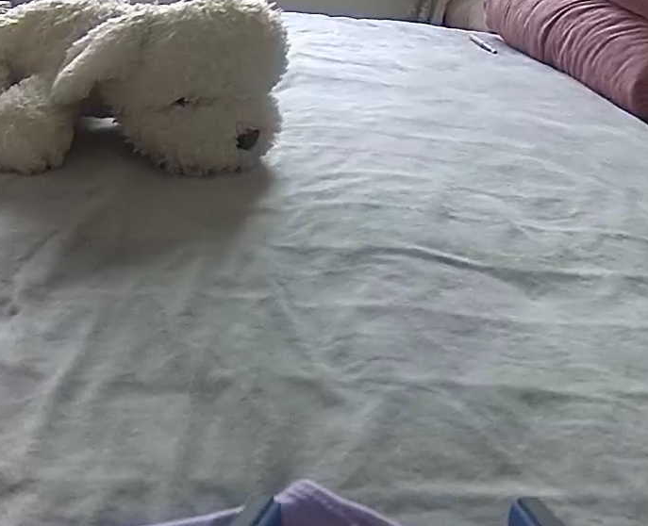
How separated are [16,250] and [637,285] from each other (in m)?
0.334

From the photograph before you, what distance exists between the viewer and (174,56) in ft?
1.391

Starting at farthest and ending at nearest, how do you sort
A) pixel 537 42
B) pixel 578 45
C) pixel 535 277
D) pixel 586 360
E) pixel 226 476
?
pixel 537 42
pixel 578 45
pixel 535 277
pixel 586 360
pixel 226 476

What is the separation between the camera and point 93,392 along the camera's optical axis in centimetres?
23.8

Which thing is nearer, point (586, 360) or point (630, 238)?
point (586, 360)

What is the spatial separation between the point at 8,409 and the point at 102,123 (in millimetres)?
351

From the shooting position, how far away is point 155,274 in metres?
0.321

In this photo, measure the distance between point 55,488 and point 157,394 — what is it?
0.058m

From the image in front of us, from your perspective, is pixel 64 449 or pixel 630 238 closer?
pixel 64 449

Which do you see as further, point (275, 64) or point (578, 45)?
point (578, 45)

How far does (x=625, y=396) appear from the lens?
27.0cm

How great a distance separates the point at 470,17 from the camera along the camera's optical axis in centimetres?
199.3

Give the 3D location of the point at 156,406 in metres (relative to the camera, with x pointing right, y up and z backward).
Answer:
(-0.058, -0.048, -0.235)

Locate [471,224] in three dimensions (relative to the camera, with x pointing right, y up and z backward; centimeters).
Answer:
(8.8, 2.4, -42.1)

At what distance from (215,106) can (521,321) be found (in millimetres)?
246

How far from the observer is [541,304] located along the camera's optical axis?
33.7 centimetres

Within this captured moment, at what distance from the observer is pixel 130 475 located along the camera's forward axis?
202 mm

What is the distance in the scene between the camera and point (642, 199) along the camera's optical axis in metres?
0.524

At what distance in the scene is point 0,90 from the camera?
1.545 feet

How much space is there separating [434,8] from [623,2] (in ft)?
4.604

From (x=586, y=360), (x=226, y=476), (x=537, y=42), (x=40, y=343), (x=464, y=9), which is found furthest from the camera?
(x=464, y=9)

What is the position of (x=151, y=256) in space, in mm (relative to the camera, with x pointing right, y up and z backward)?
(-84, 4, -339)

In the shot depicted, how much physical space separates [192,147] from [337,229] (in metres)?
0.121
